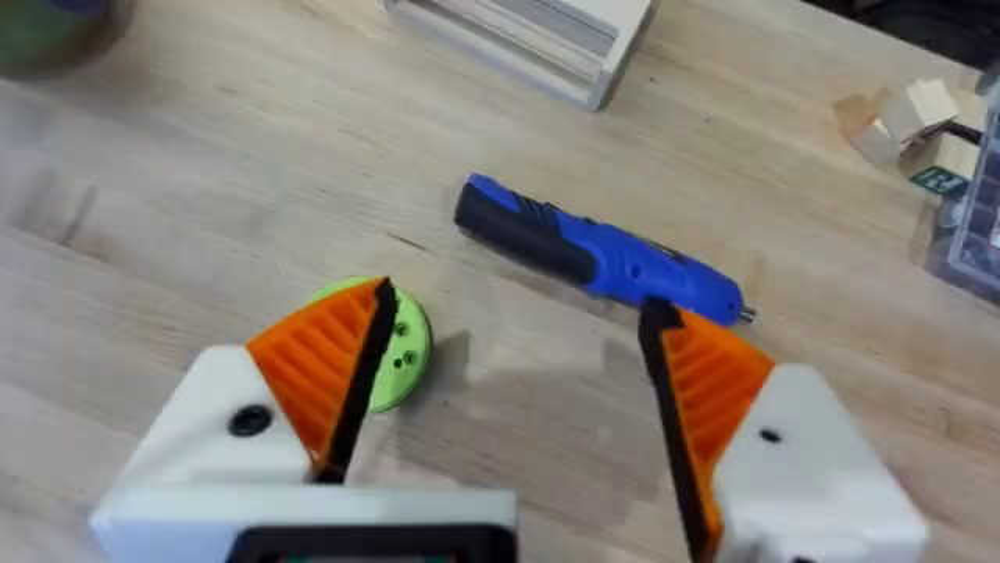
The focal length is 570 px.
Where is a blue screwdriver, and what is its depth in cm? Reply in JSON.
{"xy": [602, 258], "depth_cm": 36.1}
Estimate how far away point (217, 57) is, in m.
0.422
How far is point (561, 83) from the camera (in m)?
0.429
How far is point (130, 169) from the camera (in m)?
0.398
